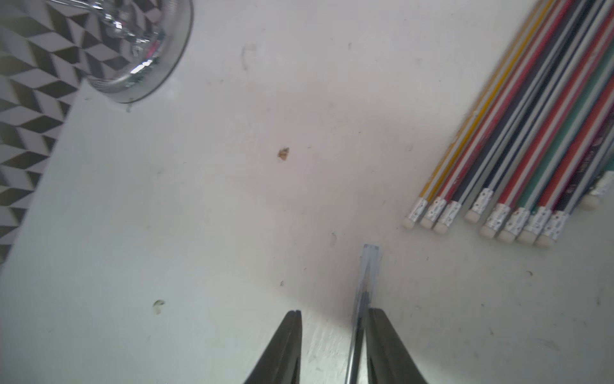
Is the spot at column 318, row 327 nearer to the camera than the spot at column 138, row 216, or the other way round?
the spot at column 318, row 327

Distance between the spot at column 133, row 202 and the spot at column 537, row 133 please
about 0.349 meters

Checking: how far is the spot at column 133, row 202 from my camera right now?
about 0.229 meters

The spot at column 237, row 66: more than 0.4 meters from the lens or not? (Y/N)
N

Along the viewing direction, how far away is the spot at column 139, row 12?
about 0.247 meters

Find the distance between the spot at column 237, row 66 and the spot at column 318, row 327.
about 0.236 meters

Find the distance between the spot at column 293, row 104 and the camera.
about 0.188 meters

Looking at this photo, what's the depth of the spot at column 537, row 133?
about 0.129 meters

